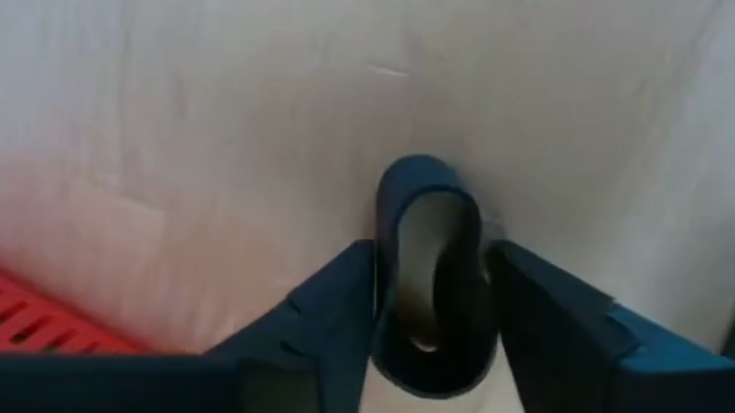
the dark looped clip at pixel column 428, row 276 relative to the jaws, all three axes please
Reply in plain English. Head 0.001 m to the left, 0.002 m down and 0.003 m back.
